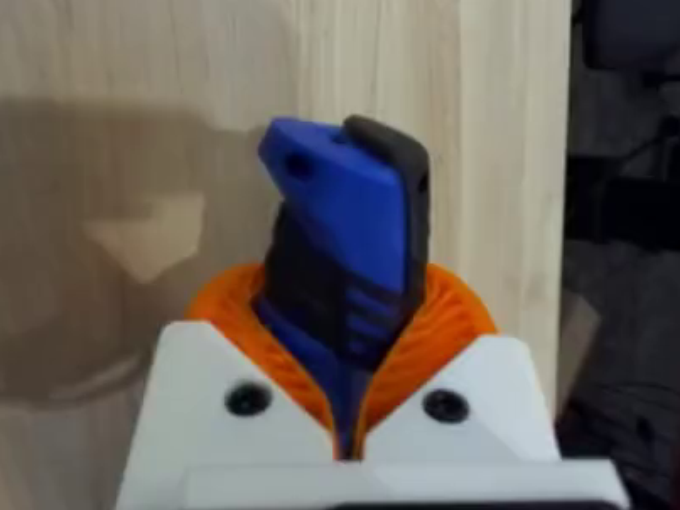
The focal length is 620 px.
### I need the depth offset of the spot at pixel (32,495) relative to the spot at pixel (350,325), please.
by 5.5 centimetres

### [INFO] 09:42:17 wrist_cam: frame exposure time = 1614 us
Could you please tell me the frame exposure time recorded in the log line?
The recorded frame exposure time is 1614 us.

### What depth would a depth sensor at the camera report for the spot at pixel (253,130)?
Estimated at 24.4 centimetres.

### How much extra depth does the spot at pixel (542,227) have over the point near (328,186)?
Close to 25.6 centimetres.

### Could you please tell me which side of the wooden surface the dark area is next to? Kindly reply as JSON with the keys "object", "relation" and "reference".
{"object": "dark area", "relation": "next to the right side of", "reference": "wooden surface"}

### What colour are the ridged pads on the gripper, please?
Bright orange.

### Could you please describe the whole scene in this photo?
A gripper with white plates and ridged, curved pads is holding an object with a smooth, angular body over a pale wooden surface. A shadow falls across the left side of the wood. The area beyond the right edge of the surface is dark, with some cables visible.

### At what distance from the camera does the spot at pixel (319,348) appear?
About 17.0 centimetres from the camera.

